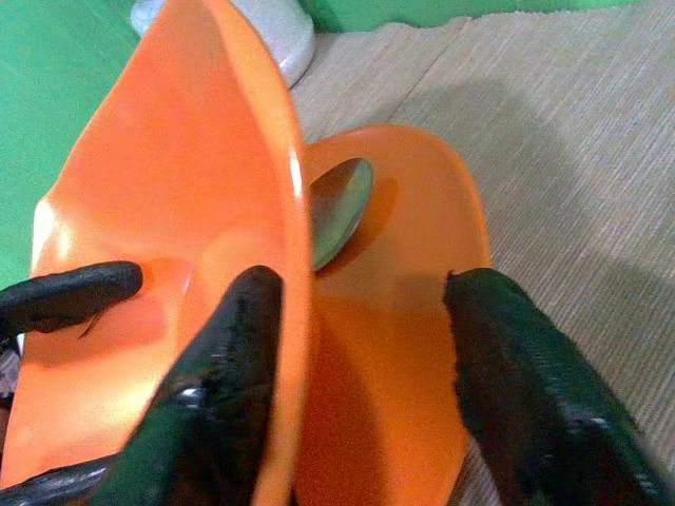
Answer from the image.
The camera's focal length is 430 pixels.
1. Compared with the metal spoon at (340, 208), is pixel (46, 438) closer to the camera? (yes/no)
No.
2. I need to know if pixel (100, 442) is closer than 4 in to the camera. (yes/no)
No.
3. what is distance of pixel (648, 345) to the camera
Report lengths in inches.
That's 4.6 in.
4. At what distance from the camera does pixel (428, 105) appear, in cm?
22.3 cm.
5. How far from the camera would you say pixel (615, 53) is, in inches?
Roughly 6.8 in.
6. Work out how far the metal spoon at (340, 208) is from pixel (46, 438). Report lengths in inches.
Estimated: 6.8 in.
